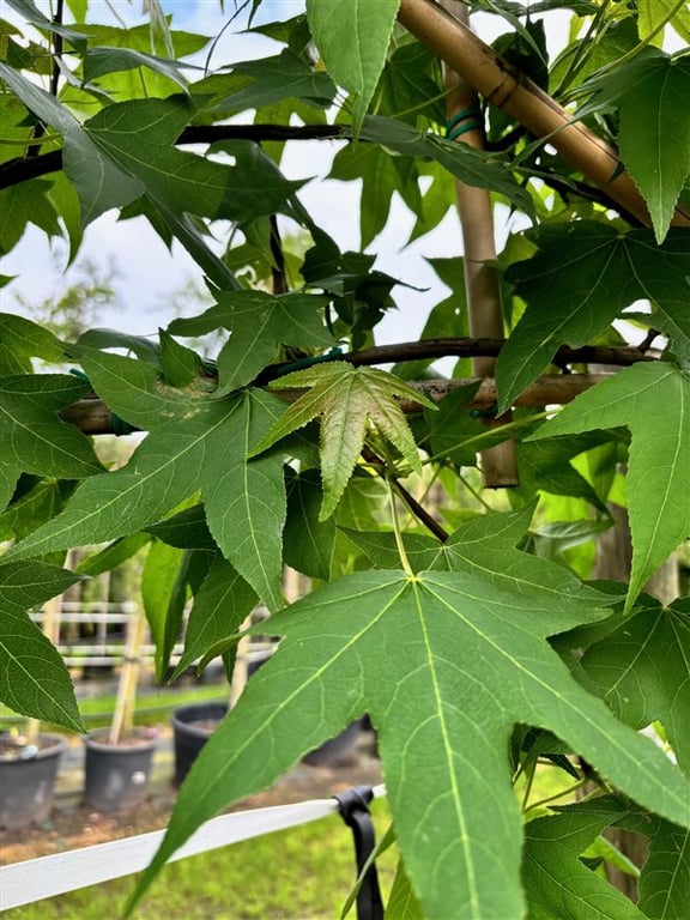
closer: the bamboo stake at x=53, y=637 or the young reddish leaf at x=346, y=418: the young reddish leaf
the nursery pot at x=117, y=769 width estimate: 1 foot
